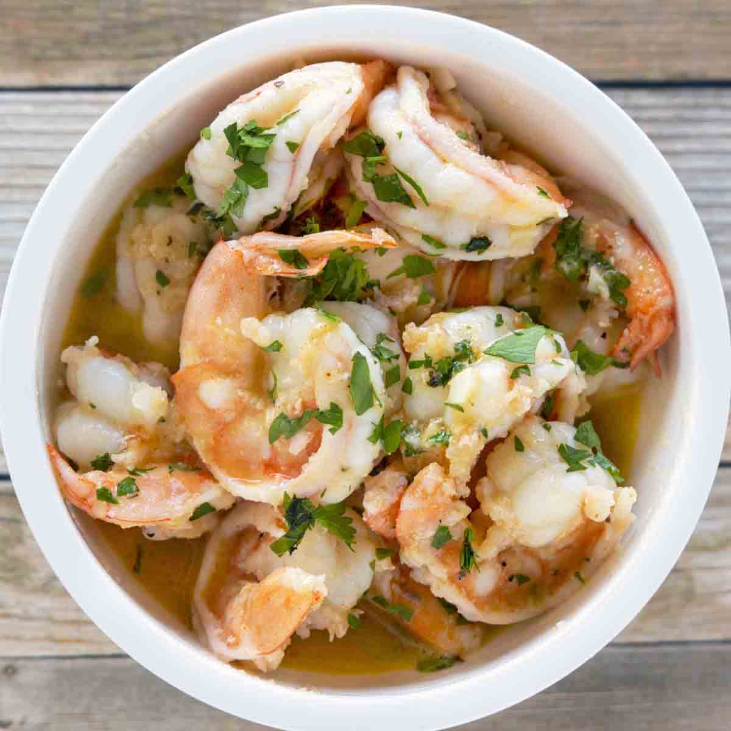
distance camera the curled shrimp at [273, 381]
(Unit: centimetres) -> 26.6 cm
distance camera the herb garnish at [307, 519]
(Unit: centimetres) -> 26.7 cm
distance camera point [322, 50]
(Unit: centimetres) -> 27.0 cm
distance camera point [250, 515]
(Unit: centimetres) -> 27.9 cm
distance camera point [451, 106]
(Unit: centimetres) -> 27.8 cm
distance camera point [194, 328]
(Unit: centimetres) -> 26.5 cm
How much is the distance from point [451, 106] to the curled shrimp at [273, 381]? (Unit: centimetres) -> 6.3 cm
